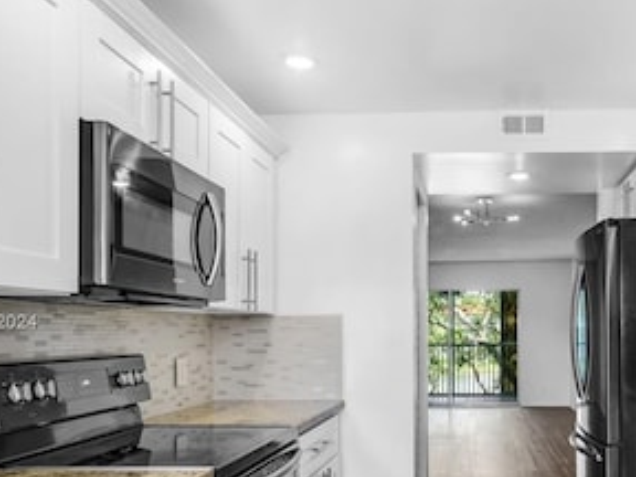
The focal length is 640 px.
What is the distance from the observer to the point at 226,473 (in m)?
1.73

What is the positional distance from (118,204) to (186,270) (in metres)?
0.41

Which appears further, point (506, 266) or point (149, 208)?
point (506, 266)

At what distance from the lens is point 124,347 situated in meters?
2.58

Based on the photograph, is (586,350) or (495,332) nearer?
(586,350)

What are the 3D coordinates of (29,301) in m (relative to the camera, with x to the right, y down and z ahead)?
(-0.81, 0.20, 2.10)

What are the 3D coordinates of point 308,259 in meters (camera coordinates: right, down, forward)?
(-0.03, 0.12, 3.38)

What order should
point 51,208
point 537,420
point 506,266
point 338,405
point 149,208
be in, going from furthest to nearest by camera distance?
point 506,266 > point 537,420 > point 338,405 > point 149,208 > point 51,208

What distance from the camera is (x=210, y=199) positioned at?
2.43m

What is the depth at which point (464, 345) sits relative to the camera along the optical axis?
10.4 meters

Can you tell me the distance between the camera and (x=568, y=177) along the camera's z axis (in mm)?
3678

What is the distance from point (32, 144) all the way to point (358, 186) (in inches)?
75.4

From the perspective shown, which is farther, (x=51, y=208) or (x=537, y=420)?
(x=537, y=420)

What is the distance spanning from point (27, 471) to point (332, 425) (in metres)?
1.53

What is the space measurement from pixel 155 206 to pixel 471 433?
246 inches

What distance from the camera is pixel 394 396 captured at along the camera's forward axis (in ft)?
10.4

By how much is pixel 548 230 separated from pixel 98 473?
676 cm

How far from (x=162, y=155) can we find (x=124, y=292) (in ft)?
1.45

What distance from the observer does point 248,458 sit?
1.87m

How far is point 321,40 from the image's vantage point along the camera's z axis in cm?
269

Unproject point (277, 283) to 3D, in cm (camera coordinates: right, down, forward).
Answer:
(-18, 25, 338)

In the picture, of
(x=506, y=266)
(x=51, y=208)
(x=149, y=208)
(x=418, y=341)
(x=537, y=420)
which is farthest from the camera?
(x=506, y=266)

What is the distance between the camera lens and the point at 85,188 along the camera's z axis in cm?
182
